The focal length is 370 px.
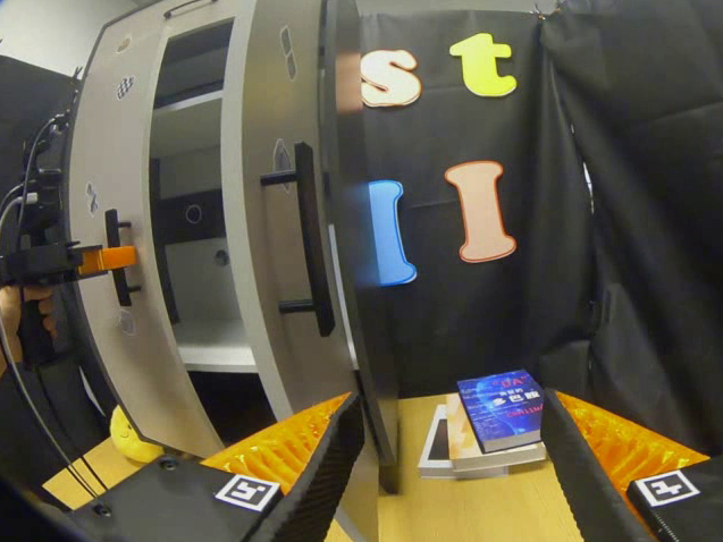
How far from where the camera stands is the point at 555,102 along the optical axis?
27.14 inches

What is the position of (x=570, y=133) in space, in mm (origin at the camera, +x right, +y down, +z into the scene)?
(462, -359, 676)

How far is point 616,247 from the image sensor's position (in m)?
0.63

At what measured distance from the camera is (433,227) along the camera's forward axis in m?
0.80

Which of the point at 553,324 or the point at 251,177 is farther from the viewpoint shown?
the point at 553,324

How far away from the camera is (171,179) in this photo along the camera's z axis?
65.6 centimetres

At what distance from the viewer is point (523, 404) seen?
471mm

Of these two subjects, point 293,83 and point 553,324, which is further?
point 553,324

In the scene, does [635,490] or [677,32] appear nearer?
[635,490]

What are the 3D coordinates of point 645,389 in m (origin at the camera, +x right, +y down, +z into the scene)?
(0.587, 0.315, 0.577)

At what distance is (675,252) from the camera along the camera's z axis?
0.45m

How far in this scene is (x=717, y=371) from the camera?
377mm

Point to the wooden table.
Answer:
[448, 532]

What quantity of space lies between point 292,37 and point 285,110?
8.2 cm

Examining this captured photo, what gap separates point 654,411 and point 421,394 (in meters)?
0.56

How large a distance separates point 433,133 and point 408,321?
0.50 metres

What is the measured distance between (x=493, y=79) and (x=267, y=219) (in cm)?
79.8

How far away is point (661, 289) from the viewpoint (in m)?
0.50
